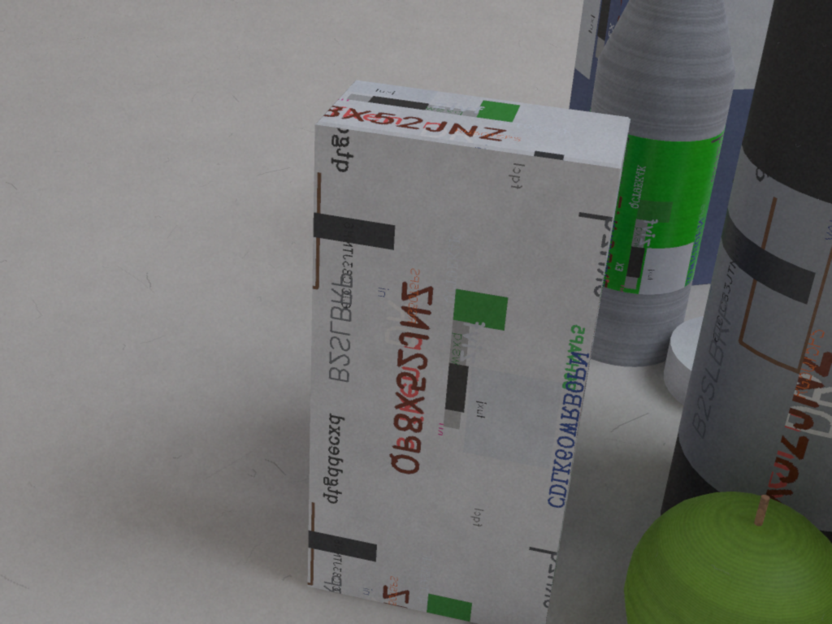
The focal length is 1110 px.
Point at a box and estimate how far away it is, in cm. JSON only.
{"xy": [452, 343], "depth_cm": 32.8}
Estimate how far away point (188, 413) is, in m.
0.477
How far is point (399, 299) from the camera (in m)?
0.325
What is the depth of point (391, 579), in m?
0.380
